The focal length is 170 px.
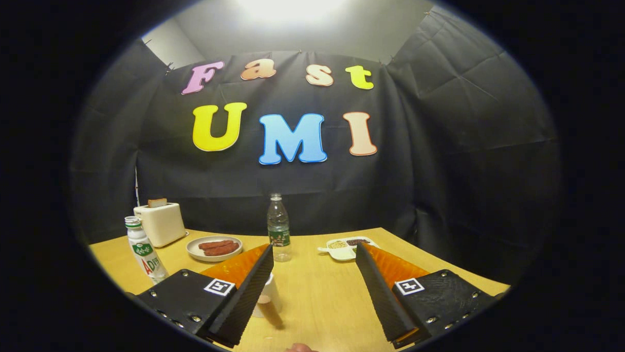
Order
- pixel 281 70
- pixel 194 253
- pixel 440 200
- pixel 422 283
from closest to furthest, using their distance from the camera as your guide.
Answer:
pixel 422 283, pixel 194 253, pixel 440 200, pixel 281 70

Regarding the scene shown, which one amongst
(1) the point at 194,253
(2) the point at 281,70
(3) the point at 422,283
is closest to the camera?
(3) the point at 422,283

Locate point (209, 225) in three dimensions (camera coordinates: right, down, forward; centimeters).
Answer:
(-53.8, 28.6, 72.3)

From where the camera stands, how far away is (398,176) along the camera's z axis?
2.928ft

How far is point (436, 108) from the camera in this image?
0.649 meters

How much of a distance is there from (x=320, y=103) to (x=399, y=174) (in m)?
0.650

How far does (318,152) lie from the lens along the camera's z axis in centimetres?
85.7

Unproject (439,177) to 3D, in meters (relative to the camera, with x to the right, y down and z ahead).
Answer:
(0.668, 0.006, 0.710)

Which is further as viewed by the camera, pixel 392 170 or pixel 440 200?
pixel 392 170

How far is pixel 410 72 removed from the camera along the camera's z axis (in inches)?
29.10

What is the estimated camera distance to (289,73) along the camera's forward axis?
0.859 meters

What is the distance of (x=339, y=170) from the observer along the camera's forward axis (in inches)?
34.20

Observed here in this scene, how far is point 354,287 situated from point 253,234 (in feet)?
2.071

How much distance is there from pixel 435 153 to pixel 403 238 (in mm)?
626

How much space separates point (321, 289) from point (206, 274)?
0.285 m

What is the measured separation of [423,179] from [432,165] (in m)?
0.113

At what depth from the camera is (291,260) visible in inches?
16.22

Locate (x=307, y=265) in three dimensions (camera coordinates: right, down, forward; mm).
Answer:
(-15, 265, 381)

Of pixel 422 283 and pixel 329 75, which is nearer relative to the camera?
pixel 422 283

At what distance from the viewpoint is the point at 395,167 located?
0.896 metres

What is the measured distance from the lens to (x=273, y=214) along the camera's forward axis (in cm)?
42.5

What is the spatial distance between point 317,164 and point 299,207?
26.2 cm

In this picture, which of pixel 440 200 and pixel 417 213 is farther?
pixel 417 213
